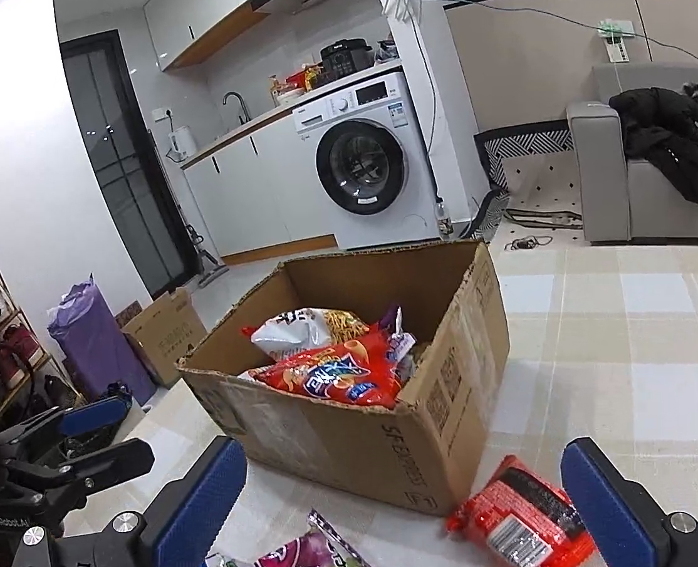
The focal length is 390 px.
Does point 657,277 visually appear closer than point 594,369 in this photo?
No

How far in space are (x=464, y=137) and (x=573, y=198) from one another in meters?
0.896

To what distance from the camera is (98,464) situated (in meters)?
0.149

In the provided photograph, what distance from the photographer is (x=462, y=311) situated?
0.653 ft

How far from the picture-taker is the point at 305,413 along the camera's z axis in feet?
0.609

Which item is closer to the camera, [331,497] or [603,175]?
[331,497]

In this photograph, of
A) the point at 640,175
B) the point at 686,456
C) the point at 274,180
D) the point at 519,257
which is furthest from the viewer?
the point at 274,180

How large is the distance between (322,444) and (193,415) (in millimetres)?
267

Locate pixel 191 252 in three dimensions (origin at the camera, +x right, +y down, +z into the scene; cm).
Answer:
(-152.9, -33.3, 350.2)

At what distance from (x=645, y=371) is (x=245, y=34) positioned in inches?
154.62

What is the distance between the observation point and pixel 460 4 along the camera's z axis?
7.529ft

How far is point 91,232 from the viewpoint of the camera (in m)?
1.725

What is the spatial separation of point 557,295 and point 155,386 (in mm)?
1765

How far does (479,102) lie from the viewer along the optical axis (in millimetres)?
2639

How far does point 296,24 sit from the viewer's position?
2.781 meters

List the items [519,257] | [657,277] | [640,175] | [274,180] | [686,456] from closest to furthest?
[686,456] → [657,277] → [519,257] → [640,175] → [274,180]

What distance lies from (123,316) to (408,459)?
191.3cm

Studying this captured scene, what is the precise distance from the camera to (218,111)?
3.556 meters

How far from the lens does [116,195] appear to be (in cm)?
280.1

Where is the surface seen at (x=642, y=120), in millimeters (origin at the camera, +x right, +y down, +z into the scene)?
(1352, -858, 1332)

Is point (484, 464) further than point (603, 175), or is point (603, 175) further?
point (603, 175)

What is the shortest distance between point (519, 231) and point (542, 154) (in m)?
0.840

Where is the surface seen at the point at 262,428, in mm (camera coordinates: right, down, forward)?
(-56, 89, 226)
